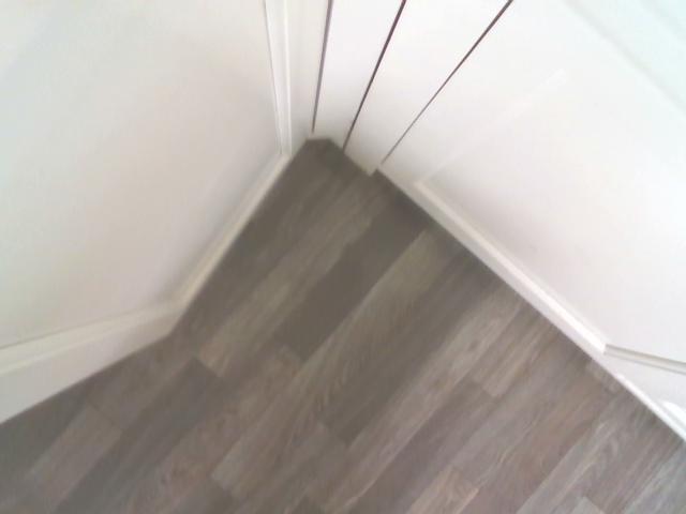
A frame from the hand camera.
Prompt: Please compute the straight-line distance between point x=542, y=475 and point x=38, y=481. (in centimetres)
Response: about 74.2 cm

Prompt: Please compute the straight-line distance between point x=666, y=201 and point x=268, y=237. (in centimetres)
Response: about 61.8 cm

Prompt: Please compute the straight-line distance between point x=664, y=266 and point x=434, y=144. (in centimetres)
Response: about 24.4 cm

